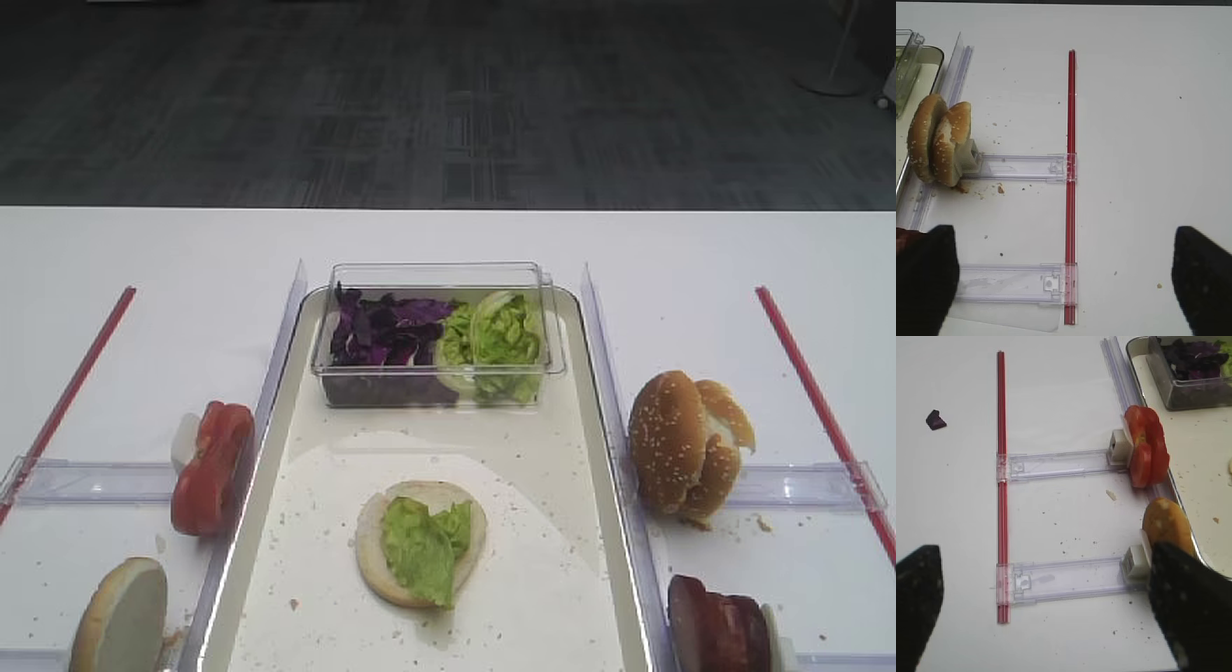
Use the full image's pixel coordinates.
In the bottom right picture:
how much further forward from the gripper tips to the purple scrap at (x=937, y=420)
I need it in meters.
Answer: 0.358 meters
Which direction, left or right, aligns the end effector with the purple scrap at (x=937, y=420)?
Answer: left
